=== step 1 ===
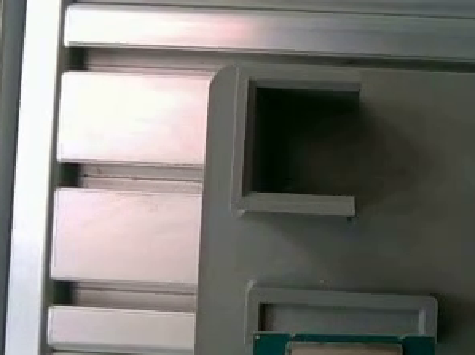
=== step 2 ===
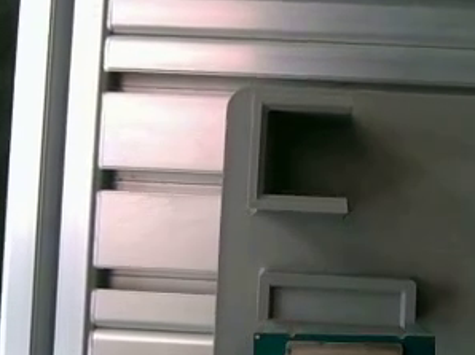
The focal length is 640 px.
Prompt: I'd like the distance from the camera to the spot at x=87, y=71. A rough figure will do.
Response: ~10 inches

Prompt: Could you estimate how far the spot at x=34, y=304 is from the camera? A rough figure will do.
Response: ~10 inches

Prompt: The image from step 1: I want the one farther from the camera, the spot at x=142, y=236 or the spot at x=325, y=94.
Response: the spot at x=142, y=236

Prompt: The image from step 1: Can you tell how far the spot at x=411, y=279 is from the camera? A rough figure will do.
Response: ~8 inches

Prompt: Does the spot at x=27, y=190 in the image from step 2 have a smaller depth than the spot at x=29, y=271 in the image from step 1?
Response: nope

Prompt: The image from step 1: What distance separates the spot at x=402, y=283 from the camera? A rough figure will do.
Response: ~8 inches

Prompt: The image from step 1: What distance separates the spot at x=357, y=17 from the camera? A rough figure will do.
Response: ~8 inches

